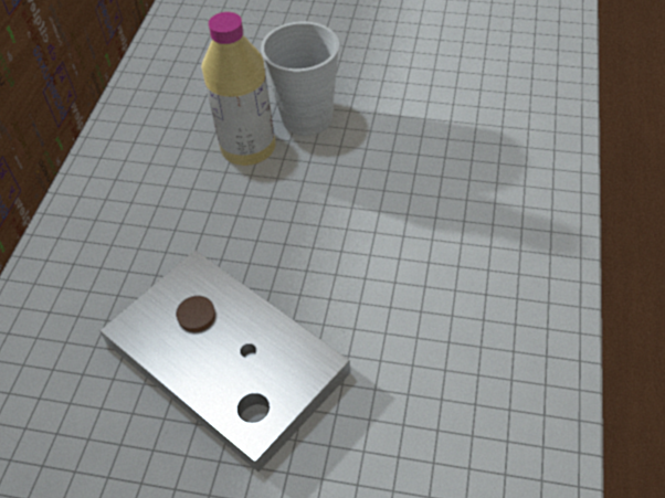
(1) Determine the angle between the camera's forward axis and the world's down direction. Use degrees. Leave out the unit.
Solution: 38
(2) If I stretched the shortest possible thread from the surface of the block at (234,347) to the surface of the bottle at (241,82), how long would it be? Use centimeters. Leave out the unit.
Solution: 12.7
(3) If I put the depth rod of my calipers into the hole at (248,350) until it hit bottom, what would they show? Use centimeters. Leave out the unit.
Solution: 1.1
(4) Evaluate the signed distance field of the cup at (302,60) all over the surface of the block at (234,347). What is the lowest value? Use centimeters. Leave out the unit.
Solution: 18.2
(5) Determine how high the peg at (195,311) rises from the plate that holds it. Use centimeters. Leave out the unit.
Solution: 0.6
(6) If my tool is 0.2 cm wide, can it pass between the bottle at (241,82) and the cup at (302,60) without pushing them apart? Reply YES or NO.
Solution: YES
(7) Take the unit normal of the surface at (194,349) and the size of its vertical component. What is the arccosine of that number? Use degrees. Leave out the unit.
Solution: 0
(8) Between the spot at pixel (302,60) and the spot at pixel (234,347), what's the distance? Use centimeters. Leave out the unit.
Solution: 32.9
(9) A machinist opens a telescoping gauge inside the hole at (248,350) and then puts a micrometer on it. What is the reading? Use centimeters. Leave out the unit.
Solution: 1.4
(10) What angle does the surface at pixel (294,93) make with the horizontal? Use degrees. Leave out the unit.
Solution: 83
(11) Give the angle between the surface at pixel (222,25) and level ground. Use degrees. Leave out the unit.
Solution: 1
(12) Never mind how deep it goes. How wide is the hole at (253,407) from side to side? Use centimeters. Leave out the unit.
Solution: 2.7
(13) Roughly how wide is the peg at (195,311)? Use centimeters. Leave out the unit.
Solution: 3.3
